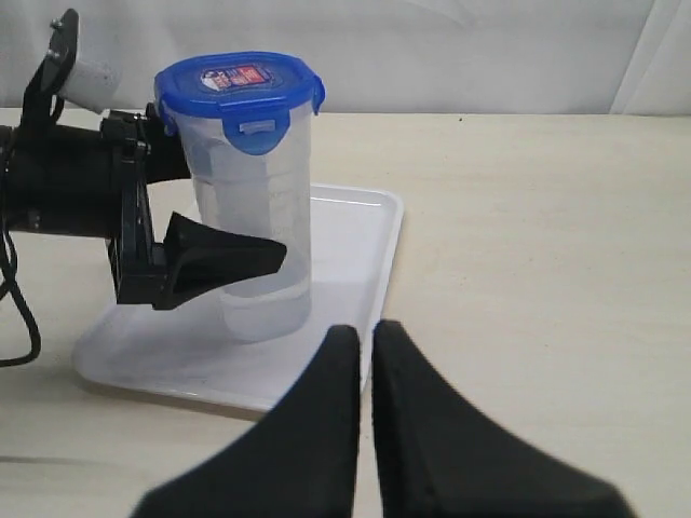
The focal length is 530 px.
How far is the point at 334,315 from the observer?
39.3cm

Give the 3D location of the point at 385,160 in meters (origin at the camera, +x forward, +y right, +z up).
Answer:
(0.596, 0.047, 0.087)

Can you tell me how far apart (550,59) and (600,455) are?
50.8 centimetres

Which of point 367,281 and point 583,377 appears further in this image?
point 367,281

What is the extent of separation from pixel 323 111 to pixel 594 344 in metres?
0.47

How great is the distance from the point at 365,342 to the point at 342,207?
0.576 ft

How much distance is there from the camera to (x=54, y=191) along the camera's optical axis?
26.7cm

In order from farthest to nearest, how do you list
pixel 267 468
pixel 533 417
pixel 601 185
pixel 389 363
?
pixel 601 185 > pixel 533 417 > pixel 389 363 > pixel 267 468

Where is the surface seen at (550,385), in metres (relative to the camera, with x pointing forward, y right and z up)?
(0.342, 0.131, -0.094)

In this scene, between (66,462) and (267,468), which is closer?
(267,468)

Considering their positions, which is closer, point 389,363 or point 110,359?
point 389,363

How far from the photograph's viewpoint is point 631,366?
35.6 centimetres

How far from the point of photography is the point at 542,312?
39.6 cm

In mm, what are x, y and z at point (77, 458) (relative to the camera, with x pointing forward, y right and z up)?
(301, -150, -124)

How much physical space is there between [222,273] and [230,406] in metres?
0.09

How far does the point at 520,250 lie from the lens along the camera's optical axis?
458 millimetres

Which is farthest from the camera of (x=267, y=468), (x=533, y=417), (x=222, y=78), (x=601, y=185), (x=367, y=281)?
(x=601, y=185)

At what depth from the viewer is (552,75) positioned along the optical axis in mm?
673

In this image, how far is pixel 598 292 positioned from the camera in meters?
0.41

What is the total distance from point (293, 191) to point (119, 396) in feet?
0.56

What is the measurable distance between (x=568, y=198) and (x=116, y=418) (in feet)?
1.44

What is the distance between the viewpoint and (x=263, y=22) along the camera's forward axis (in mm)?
641

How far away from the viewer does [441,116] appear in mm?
698
